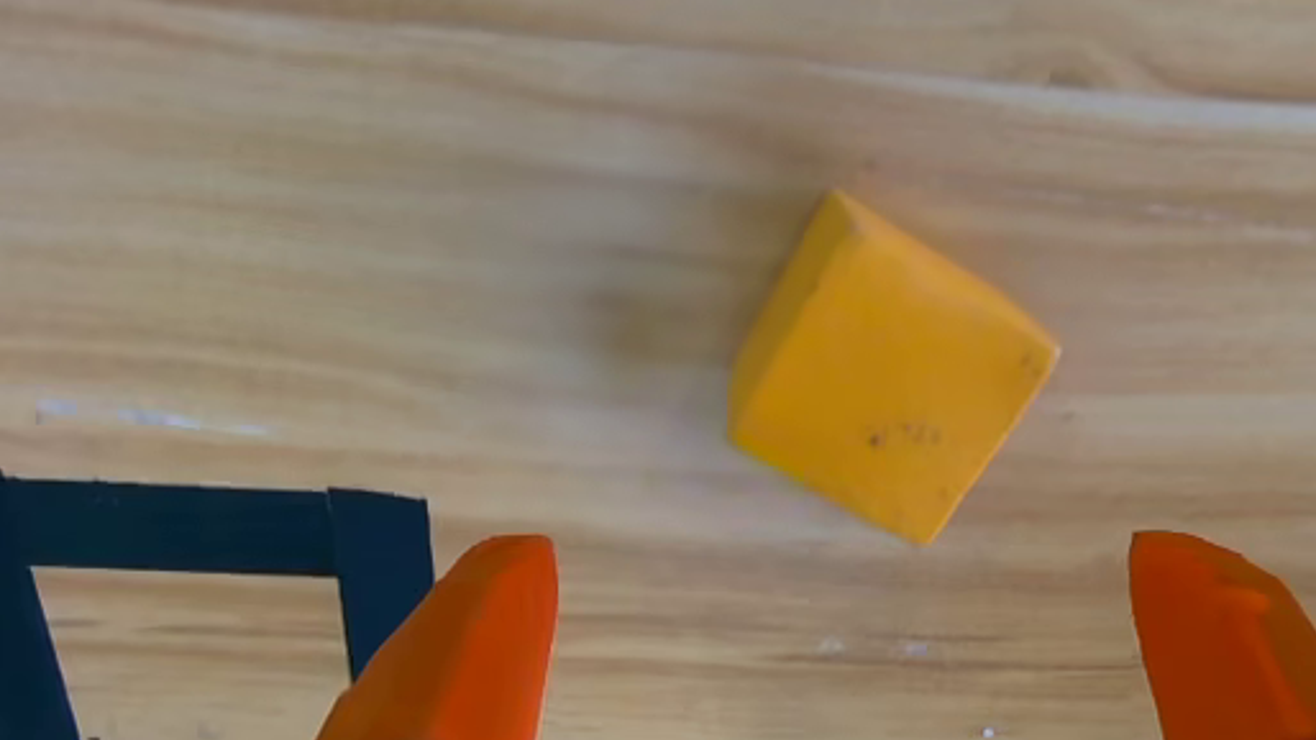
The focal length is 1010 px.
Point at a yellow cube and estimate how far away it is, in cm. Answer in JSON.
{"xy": [887, 364], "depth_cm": 15.5}
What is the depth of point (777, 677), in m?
0.226
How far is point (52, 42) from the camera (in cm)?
16.5
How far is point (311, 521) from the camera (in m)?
0.204
